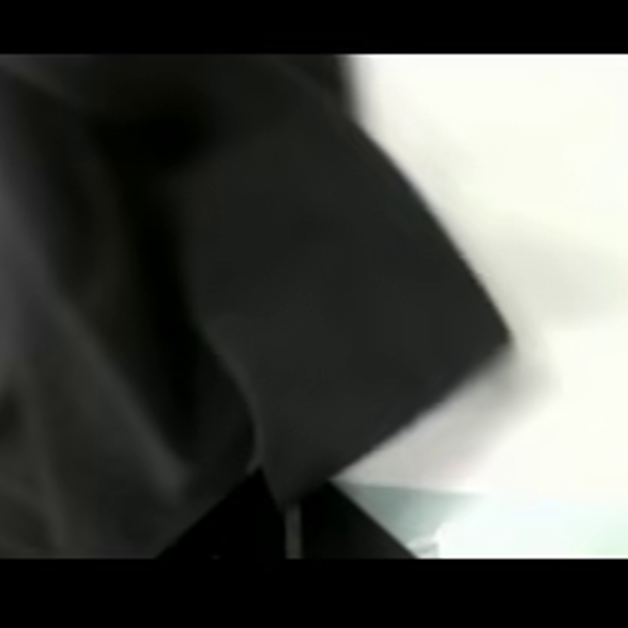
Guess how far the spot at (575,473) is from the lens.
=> around 168 millimeters
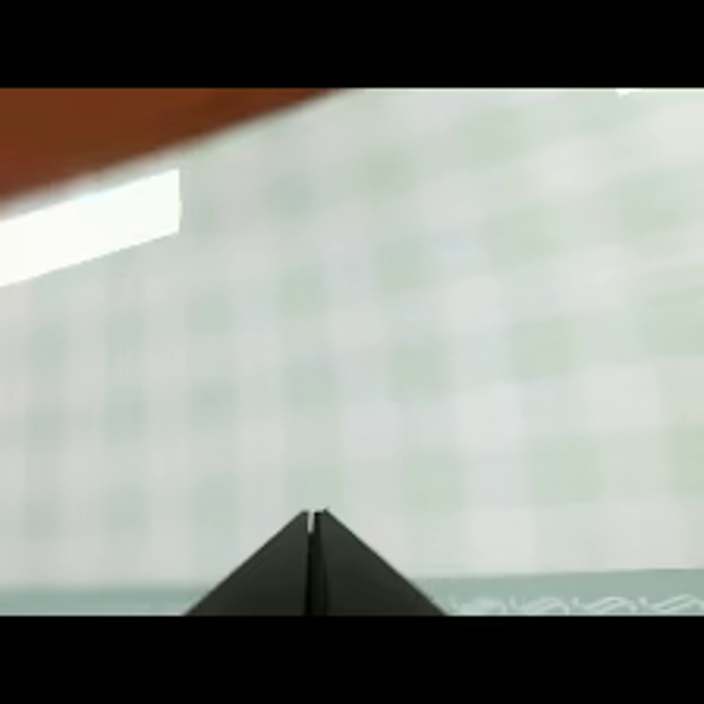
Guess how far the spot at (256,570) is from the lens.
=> around 151 millimeters
